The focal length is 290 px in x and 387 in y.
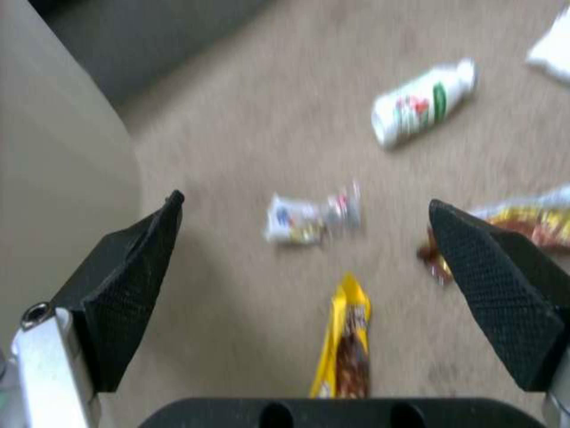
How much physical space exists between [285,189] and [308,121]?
0.342 feet

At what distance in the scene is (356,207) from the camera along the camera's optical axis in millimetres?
346

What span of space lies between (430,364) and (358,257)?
10.3cm

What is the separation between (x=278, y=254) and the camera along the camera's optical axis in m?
0.346

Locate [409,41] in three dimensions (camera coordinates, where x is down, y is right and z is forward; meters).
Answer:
(-0.216, 0.203, 0.469)

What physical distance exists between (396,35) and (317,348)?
0.416 m

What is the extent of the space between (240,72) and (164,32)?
0.184 metres

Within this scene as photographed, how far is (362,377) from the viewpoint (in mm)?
257

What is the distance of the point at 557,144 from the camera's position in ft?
1.017

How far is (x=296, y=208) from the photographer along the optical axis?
1.198ft

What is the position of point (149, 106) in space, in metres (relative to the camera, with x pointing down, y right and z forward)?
(-0.178, -0.294, 0.619)

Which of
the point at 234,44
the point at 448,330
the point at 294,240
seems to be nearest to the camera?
the point at 448,330

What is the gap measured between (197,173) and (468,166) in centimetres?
37.6

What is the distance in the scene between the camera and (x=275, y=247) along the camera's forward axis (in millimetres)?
353

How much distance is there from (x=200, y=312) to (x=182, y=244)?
3.65 inches

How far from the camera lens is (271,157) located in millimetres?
431

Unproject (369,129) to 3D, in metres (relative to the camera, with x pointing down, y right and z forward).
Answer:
(-0.090, 0.117, 0.402)

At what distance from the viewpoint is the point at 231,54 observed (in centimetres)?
62.1

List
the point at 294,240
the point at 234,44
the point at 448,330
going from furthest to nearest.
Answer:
the point at 234,44 → the point at 294,240 → the point at 448,330

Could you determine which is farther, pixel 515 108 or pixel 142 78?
pixel 142 78

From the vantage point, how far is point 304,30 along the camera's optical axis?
1.919ft

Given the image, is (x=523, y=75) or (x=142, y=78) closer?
(x=523, y=75)
